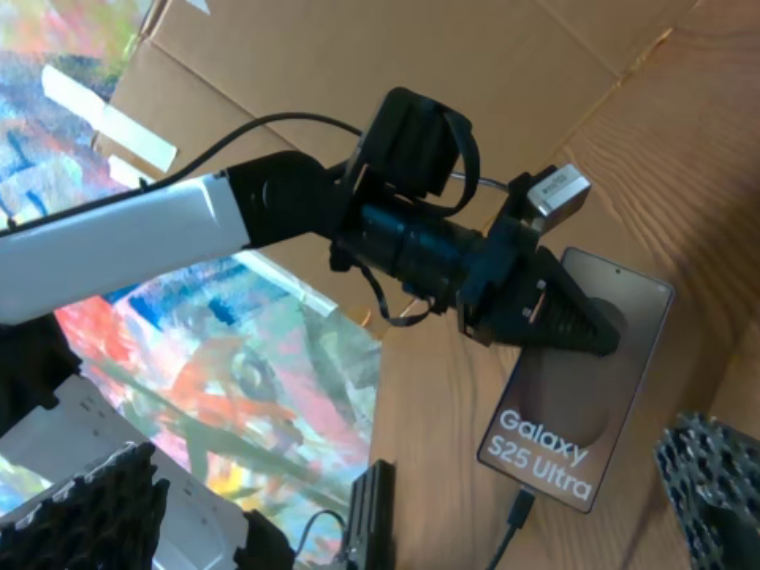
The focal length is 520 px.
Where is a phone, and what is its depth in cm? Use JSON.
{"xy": [564, 404], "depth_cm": 32.4}
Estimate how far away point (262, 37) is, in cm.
73.4
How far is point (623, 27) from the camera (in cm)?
69.7
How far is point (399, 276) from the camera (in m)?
0.357
